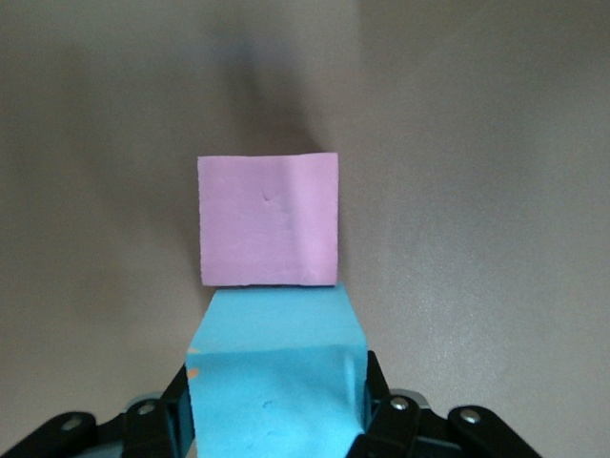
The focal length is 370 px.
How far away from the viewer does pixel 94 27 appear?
0.216 metres

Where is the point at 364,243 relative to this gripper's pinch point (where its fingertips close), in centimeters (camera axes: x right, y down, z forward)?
(4.5, -5.2, 5.7)

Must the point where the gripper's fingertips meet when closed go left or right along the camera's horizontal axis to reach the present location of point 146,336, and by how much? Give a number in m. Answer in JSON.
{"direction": "left", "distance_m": 0.092}

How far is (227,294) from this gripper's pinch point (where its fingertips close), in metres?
0.040

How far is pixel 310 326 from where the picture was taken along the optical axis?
0.433 feet

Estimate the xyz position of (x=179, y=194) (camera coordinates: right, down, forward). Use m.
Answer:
(-0.077, -0.022, 0.223)

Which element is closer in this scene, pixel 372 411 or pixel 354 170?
pixel 372 411

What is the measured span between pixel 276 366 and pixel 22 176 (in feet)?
0.701

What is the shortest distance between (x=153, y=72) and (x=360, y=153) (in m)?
0.131

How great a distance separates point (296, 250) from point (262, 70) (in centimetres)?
11.6

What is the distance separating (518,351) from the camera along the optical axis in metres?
0.222

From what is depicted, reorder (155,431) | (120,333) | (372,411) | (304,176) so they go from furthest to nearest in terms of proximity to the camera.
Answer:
1. (120,333)
2. (304,176)
3. (372,411)
4. (155,431)

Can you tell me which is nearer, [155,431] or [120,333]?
[155,431]

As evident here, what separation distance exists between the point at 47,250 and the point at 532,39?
0.316 meters

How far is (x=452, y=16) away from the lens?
0.671ft

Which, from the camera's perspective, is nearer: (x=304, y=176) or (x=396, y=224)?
(x=304, y=176)

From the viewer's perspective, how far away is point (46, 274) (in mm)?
234

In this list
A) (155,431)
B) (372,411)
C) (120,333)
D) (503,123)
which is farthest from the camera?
(120,333)

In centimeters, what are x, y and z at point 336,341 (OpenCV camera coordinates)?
(1.0, 3.7, 12.2)

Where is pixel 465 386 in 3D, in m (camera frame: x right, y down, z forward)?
(0.098, 0.096, 0.226)

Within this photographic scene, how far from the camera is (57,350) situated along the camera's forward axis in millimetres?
239

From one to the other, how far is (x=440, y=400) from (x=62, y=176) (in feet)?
0.894

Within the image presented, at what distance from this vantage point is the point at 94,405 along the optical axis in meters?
0.241

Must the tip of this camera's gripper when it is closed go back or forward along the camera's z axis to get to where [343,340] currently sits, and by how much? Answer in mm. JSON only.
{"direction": "back", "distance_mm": 41}

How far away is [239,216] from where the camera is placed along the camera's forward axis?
0.533 ft

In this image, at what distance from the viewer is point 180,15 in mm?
213

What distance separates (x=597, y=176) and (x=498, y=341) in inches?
4.35
